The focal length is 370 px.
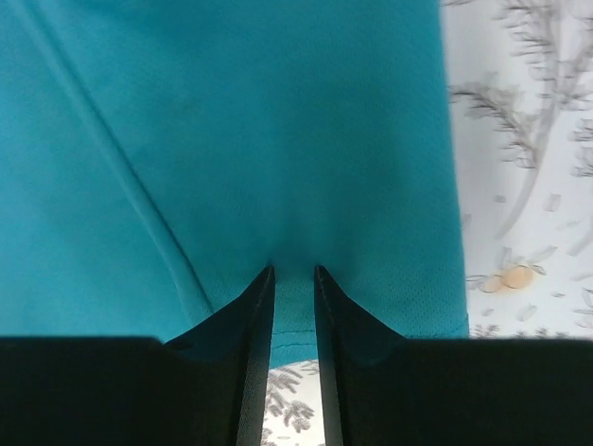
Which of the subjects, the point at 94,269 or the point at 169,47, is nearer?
the point at 169,47

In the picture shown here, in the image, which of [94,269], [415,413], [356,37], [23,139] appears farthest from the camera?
[94,269]

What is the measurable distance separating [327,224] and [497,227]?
65mm

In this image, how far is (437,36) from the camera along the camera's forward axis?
4.09 inches

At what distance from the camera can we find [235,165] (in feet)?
0.424

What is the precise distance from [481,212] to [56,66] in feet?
0.496

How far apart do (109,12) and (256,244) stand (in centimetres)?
8.7

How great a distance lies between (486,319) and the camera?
0.167 metres

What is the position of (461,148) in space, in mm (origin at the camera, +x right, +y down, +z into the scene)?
(54, -25, 122)

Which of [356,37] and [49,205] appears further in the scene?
[49,205]

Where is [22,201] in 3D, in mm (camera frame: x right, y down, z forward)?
(-104, -8, 139)

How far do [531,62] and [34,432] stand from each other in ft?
0.442

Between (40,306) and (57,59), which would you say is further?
(40,306)

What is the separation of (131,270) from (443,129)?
130mm

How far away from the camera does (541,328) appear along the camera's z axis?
0.170 m

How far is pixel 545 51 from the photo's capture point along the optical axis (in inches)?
4.17

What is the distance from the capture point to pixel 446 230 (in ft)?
0.458

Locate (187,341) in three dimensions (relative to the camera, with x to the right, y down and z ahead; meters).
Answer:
(-0.022, 0.024, 0.076)

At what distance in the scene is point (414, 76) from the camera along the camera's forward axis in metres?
0.110

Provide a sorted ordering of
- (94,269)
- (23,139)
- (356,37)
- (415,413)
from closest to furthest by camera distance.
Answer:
(415,413), (356,37), (23,139), (94,269)

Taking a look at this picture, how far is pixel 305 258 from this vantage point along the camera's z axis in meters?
0.146

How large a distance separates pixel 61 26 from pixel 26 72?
0.019 m

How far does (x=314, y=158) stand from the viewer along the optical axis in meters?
0.126
